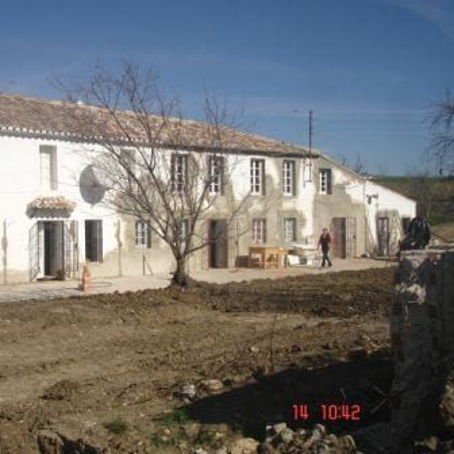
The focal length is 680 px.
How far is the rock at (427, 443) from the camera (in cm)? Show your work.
Edge pixels: (418, 444), (439, 444)
Real size ≈ 16.2 cm
Apparent size = 439 − 418 = 21 px
Distance = focal length × real size ÷ apparent size = 680 × 16.2 ÷ 21 = 524.6 cm
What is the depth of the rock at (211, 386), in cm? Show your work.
Edge pixels: (201, 386), (223, 384)
Real size ≈ 24.7 cm
Apparent size = √((223 − 201)² + (386 − 384)²) = 22 px
Distance = focal length × real size ÷ apparent size = 680 × 24.7 ÷ 22 = 763.5 cm
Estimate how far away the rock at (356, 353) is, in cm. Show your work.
Edge pixels: (347, 357), (369, 353)
Real size ≈ 27.8 cm
Apparent size = √((369 − 347)² + (357 − 353)²) = 22 px
Distance = focal length × real size ÷ apparent size = 680 × 27.8 ÷ 22 = 859.3 cm
